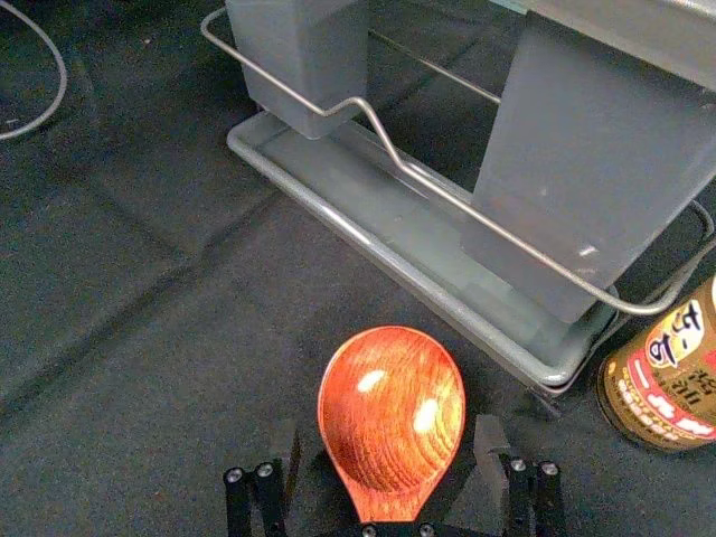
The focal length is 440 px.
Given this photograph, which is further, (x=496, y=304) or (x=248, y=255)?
(x=248, y=255)

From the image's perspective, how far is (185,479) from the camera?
18.7cm

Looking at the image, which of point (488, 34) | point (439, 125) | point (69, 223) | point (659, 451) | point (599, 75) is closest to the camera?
point (599, 75)

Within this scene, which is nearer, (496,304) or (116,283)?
(496,304)

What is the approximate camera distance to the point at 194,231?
0.254 m

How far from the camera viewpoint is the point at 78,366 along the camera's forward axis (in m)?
0.212

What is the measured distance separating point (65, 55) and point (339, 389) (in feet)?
1.125

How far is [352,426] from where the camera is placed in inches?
7.32

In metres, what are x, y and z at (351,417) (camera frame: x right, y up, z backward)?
(-0.002, -0.063, -0.188)

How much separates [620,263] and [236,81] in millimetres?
290

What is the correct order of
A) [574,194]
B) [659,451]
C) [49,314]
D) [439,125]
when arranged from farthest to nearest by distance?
[439,125]
[49,314]
[659,451]
[574,194]

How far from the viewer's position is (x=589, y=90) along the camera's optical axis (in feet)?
0.364

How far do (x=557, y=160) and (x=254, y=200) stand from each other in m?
0.182

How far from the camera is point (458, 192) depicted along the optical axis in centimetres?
25.1

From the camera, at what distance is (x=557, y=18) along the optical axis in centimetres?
9.7

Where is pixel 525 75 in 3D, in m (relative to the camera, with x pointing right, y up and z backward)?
(0.046, 0.054, -0.121)

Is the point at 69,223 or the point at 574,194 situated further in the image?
the point at 69,223

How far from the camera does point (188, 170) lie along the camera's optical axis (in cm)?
27.8

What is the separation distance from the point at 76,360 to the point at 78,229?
0.270ft

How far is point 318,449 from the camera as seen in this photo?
0.194 m

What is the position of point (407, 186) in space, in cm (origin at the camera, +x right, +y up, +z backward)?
(3.0, 4.9, -26.0)

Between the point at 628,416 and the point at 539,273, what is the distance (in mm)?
73

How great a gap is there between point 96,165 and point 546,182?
0.270 metres
